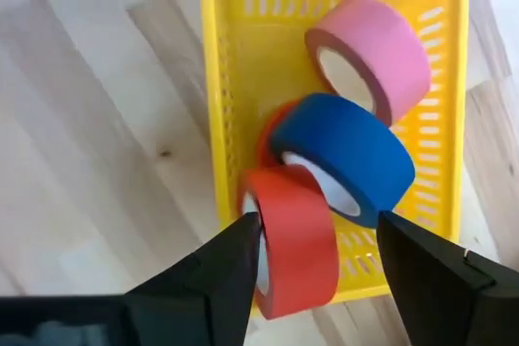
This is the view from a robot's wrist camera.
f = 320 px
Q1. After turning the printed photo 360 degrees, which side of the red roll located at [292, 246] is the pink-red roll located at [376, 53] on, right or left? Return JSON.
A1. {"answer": "right"}

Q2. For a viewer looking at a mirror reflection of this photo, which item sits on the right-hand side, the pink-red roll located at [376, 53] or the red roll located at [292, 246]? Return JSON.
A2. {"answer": "the red roll"}

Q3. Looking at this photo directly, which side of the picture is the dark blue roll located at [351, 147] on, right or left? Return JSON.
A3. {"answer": "right"}

